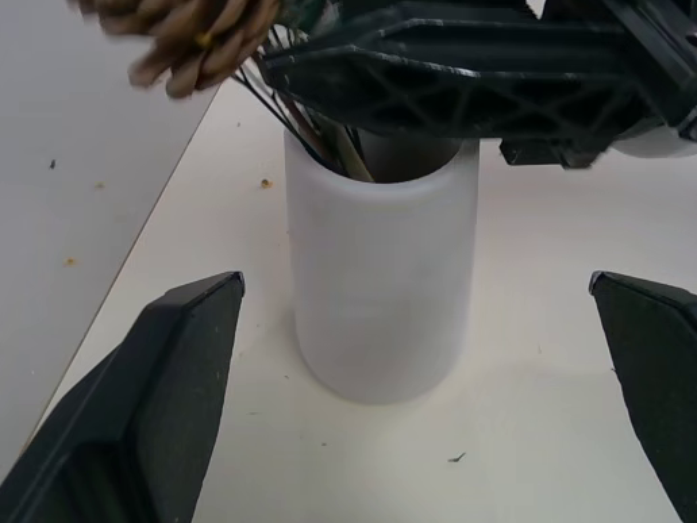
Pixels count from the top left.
(1) What is the depth value of point 110,384? Answer in mm.
Solution: 65
(2) What is the depth value of point 599,147? Answer in mm.
Solution: 118
(3) What is the depth value of point 128,222? Answer in mm.
Solution: 319
(4) What is the depth value of point 112,262? Answer in mm.
Solution: 302
(5) What is the depth value of point 320,147? Answer in mm.
Solution: 152
